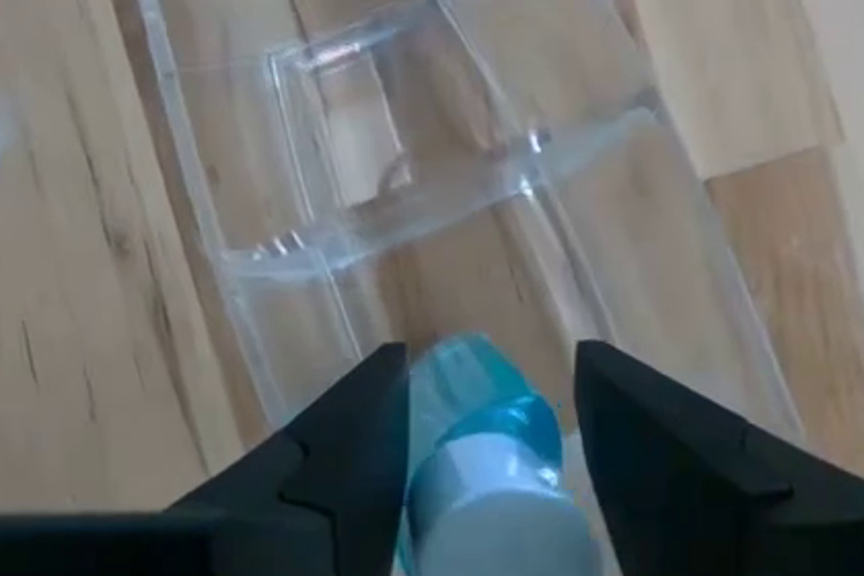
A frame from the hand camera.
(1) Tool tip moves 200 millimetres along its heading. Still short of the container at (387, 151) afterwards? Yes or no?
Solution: No.
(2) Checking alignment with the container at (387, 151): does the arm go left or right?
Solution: Left.
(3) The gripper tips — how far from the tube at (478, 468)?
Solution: 27 millimetres.
